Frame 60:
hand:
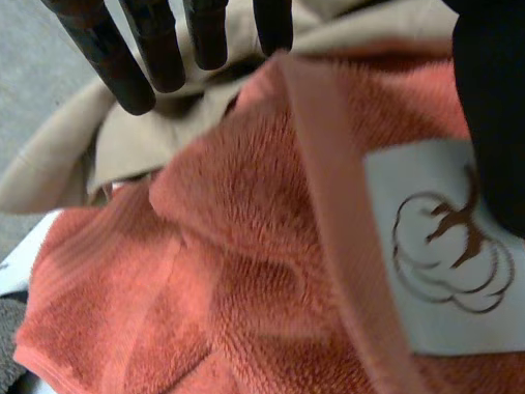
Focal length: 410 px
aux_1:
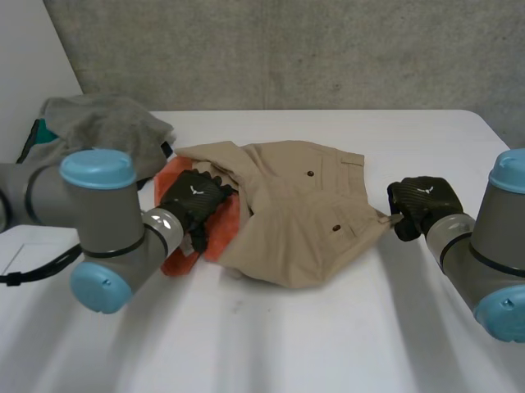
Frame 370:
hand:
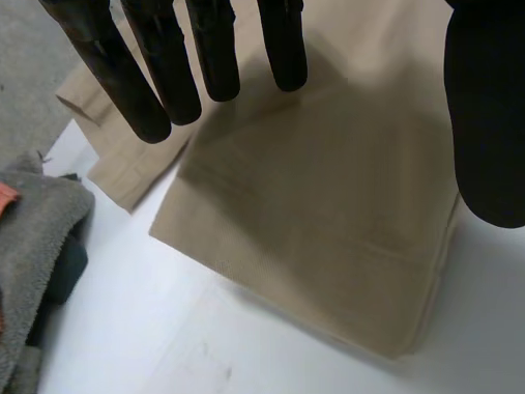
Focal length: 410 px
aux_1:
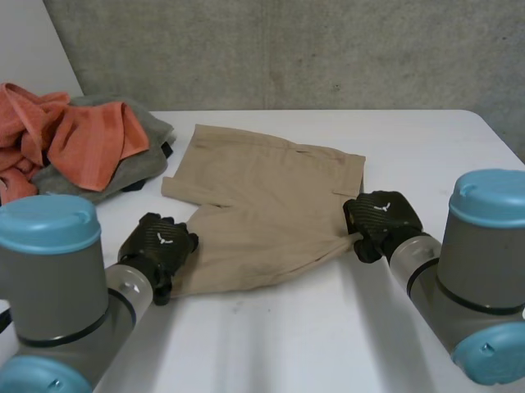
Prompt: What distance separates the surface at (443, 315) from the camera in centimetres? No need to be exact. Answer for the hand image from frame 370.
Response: about 15 centimeters

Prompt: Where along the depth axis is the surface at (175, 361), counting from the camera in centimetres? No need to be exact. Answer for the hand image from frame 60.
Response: about 18 centimeters

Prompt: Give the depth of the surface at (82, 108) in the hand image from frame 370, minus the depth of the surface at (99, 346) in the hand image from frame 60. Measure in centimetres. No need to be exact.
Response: 26 centimeters

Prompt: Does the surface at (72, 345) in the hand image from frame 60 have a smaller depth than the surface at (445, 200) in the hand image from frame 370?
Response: no

